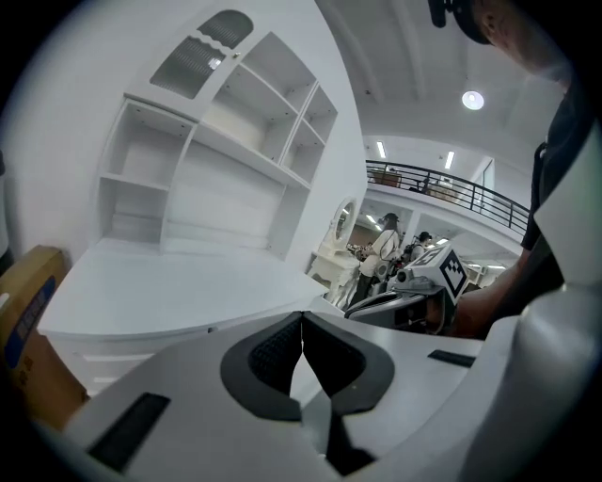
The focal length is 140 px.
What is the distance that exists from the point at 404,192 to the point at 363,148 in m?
2.401

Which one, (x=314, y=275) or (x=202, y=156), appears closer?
(x=202, y=156)

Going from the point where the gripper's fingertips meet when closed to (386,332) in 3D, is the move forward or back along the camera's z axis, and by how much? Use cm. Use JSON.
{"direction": "back", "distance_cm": 4.8}

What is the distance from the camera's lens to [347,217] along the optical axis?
84.18 inches

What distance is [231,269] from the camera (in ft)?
1.887

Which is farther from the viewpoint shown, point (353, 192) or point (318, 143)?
point (353, 192)

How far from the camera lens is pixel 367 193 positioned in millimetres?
3898

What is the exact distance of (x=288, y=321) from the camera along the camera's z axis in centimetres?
8.6

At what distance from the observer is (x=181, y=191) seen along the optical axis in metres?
0.551

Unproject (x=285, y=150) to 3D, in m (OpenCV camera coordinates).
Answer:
(-0.075, -0.462, 0.642)

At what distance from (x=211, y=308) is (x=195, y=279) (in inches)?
5.68

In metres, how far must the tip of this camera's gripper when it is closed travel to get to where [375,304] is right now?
0.142

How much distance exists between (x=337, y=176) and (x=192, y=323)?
164.8 centimetres

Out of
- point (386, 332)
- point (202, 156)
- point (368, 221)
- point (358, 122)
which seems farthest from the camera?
point (368, 221)

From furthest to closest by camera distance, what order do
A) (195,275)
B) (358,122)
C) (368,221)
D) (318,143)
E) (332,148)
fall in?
(368,221)
(358,122)
(332,148)
(318,143)
(195,275)

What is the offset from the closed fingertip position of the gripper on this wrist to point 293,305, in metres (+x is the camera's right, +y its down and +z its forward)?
(-0.036, 0.229, 0.485)

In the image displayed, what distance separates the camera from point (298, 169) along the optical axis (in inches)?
36.80

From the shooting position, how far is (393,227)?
1570 millimetres

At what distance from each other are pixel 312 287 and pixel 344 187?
1419 mm

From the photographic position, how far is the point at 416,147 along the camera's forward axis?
362.3 centimetres

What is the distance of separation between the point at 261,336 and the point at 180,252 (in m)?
0.652

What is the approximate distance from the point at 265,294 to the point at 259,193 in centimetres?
65.0

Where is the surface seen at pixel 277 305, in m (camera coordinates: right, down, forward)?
(-0.078, 0.224, 0.470)

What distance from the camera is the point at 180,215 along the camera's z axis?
584 mm

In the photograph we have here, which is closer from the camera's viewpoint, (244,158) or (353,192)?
(244,158)

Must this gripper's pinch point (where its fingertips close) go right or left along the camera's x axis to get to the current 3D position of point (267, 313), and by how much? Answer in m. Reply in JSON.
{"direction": "left", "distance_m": 0.125}

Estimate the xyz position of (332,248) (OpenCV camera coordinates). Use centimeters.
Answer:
(41.0, 8.2, 177.5)
